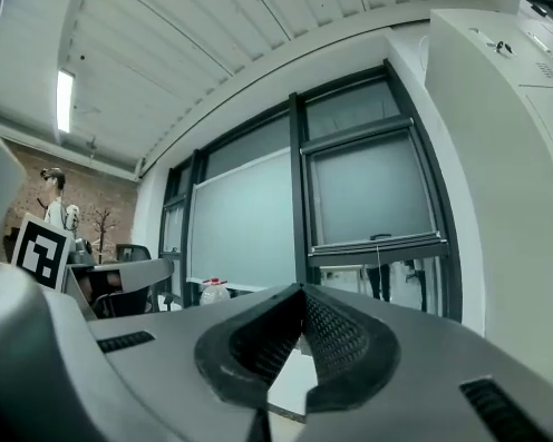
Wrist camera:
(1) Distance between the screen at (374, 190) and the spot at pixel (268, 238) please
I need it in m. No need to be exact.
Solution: Approx. 0.88 m
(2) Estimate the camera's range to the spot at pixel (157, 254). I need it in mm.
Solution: Approx. 2465 mm
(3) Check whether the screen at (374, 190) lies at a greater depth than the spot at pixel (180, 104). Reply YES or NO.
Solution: NO
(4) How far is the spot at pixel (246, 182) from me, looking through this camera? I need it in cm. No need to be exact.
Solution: Approx. 163 cm
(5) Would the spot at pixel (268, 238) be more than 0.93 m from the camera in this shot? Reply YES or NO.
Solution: YES
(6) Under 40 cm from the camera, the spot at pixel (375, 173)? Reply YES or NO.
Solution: NO
